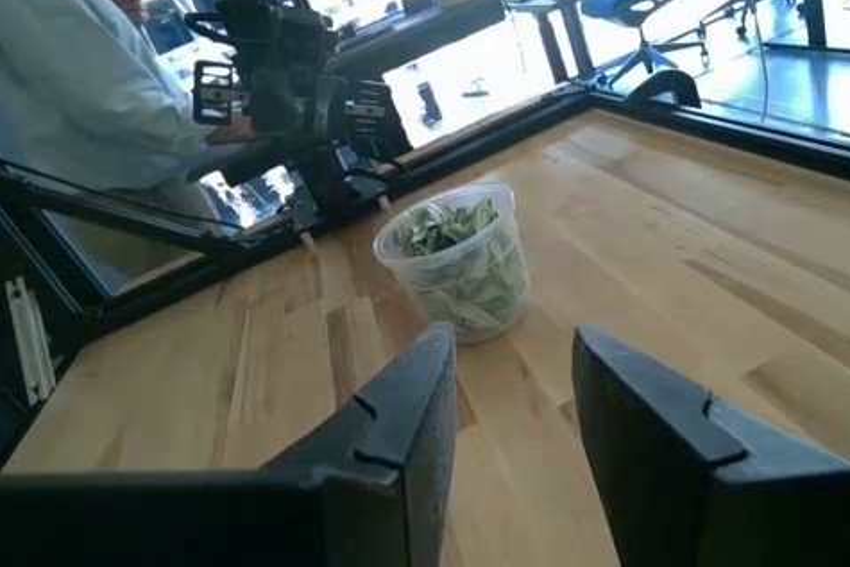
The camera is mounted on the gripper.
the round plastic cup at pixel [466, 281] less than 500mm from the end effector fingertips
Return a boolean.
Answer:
true
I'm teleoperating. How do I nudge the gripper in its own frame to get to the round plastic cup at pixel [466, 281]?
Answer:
8mm to the left; 102mm down; 257mm forward
